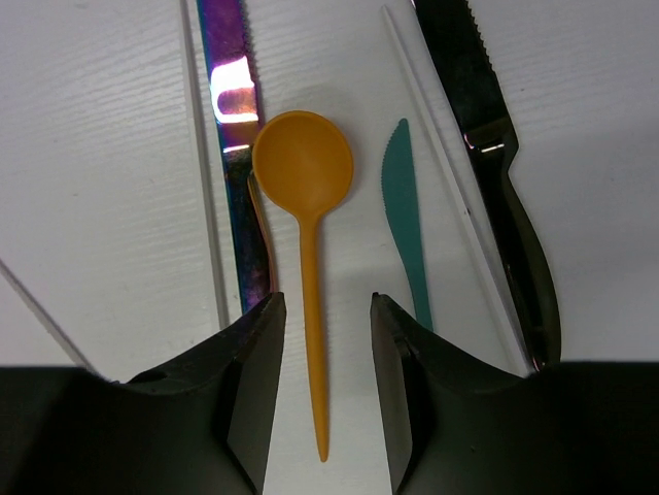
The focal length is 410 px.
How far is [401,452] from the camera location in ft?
0.276

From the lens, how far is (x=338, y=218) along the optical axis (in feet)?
0.583

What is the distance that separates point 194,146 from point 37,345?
147 mm

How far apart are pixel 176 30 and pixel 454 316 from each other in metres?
0.171

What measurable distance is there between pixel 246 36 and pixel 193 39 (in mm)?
23

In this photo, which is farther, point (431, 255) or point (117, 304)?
point (117, 304)

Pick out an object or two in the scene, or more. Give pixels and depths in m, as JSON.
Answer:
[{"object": "white table", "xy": [93, 155], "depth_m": 0.185}, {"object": "orange spoon", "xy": [304, 165], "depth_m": 0.165}, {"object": "iridescent purple knife", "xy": [232, 93], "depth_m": 0.167}, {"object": "small teal knife", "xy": [404, 206], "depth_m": 0.172}, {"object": "black knife", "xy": [494, 144], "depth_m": 0.158}]

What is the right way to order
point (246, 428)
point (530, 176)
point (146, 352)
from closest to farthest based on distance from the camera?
point (246, 428) < point (530, 176) < point (146, 352)

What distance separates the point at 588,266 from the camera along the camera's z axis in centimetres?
16.9

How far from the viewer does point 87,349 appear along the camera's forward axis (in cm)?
21.6

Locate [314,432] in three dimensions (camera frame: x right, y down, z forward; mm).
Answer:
(-6, 97, 211)

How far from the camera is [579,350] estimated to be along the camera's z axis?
0.591 ft

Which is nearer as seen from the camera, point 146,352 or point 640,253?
point 640,253

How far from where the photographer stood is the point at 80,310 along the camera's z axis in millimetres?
209

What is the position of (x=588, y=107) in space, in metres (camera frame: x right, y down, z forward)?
(0.100, -0.053, 0.153)

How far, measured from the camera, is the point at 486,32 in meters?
0.151

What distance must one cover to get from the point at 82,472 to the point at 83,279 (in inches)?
7.75

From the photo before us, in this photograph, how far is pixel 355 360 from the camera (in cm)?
19.6
